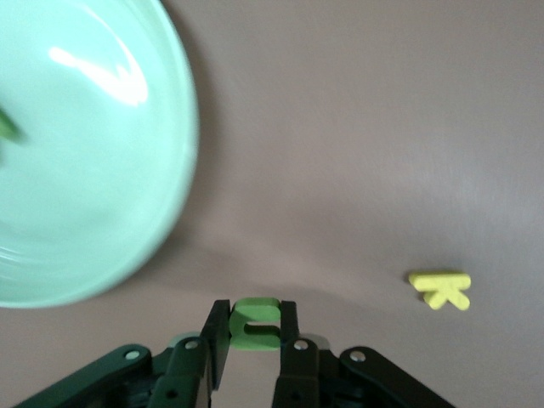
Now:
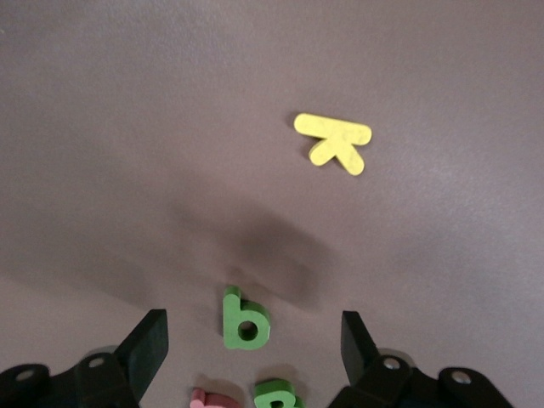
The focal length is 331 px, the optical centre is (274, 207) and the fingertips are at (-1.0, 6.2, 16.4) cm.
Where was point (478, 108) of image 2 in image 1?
out of view
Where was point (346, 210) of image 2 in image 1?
[461, 334]
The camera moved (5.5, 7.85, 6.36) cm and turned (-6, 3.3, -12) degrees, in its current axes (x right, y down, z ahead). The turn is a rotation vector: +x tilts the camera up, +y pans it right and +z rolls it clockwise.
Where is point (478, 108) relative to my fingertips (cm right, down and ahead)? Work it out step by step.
Match in image 1: out of view, so can't triangulate
Depth ≈ 14.7 cm
Right of the camera ≈ 9.2 cm
Down from the camera ≈ -4.5 cm
From the fingertips = (right, down, depth) − fingertips = (9.2, -4.5, 14.7) − (-1.0, 6.2, 16.4) = (10.2, -10.7, -1.7) cm
Between the fingers? no
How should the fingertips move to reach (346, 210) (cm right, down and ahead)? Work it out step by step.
Match in image 1: (461, 334)
Lens distortion: small
Corrected for the turn = (461, 334) rotated by (6, -3.3, 12) degrees = (406, 324)
Parallax in y = 324 − 210 = 114 px
Pixels from centre = 324 − 207 = 117 px
Depth = (focal length × move down − pixels from centre × move ahead) ÷ parallax = (331 × 7.85 − 117 × 6.36) ÷ 114 = (2598.35 − 744.12) ÷ 114 = 1854.23 ÷ 114 = 16.3 cm
Right of the camera = (x − centre x) × depth ÷ focal length = (346 − 274) × 16.3 ÷ 331 = 3.5 cm
Down from the camera = (y − centre y) × depth ÷ focal length = (210 − 207) × 16.3 ÷ 331 = 0.1 cm
From the fingertips = (right, down, depth) − fingertips = (3.5, 0.1, 16.3) − (-1.0, 6.2, 16.4) = (4.5, -6.1, -0.1) cm
Between the fingers? no
